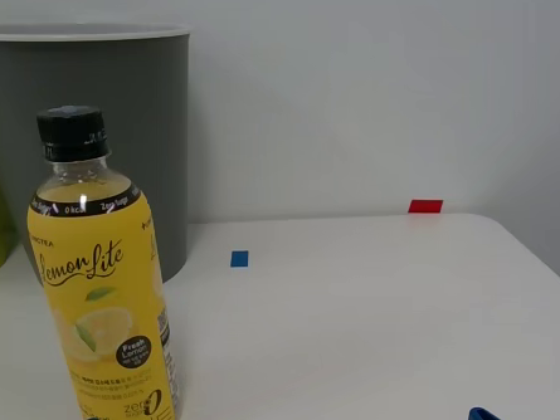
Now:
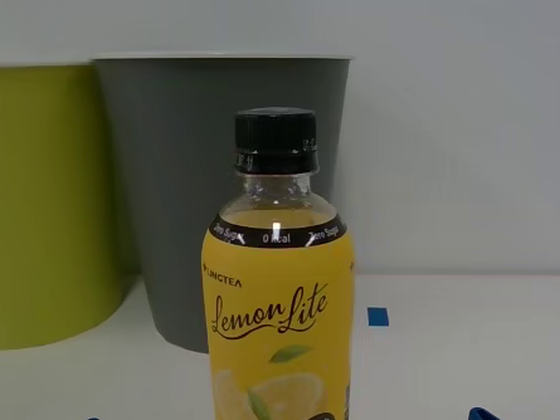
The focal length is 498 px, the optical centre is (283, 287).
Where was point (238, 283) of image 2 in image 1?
[51, 244]
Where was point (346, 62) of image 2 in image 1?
[185, 37]
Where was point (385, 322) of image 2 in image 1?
[245, 263]
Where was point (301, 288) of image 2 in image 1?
[98, 245]
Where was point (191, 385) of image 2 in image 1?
hidden
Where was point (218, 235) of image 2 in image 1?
[34, 209]
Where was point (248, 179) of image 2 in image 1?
[54, 165]
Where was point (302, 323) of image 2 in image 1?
[105, 271]
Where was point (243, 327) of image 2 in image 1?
[61, 276]
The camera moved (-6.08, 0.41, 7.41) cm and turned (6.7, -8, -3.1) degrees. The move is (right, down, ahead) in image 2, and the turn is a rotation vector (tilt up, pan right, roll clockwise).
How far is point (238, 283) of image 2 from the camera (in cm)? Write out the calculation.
Same point in image 1: (51, 244)
Lens distortion: small
Corrected for the turn = (51, 244) rotated by (-6.7, 8, 3.1) degrees = (133, 293)
Parallax in x = 133 - 238 = -105 px
Pixels from centre = 133 - 283 = -150 px
Depth = (focal length * move right - pixels from centre * move ahead) / parallax = (498 * (-6.08) - (-150) * 7.41) / (-105) = (-3027.84 - (-1111.5)) / (-105) = -1916.34 / (-105) = 18.3 cm
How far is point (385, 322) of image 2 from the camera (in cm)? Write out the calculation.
Same point in image 1: (245, 263)
Lens distortion: small
Corrected for the turn = (245, 263) rotated by (-6.7, 8, 3.1) degrees = (314, 321)
Parallax in x = 314 - 385 = -71 px
Pixels from centre = 314 - 283 = 31 px
Depth = (focal length * move right - pixels from centre * move ahead) / parallax = (498 * (-6.08) - 31 * 7.41) / (-71) = (-3027.84 - 229.71) / (-71) = -3257.55 / (-71) = 45.9 cm
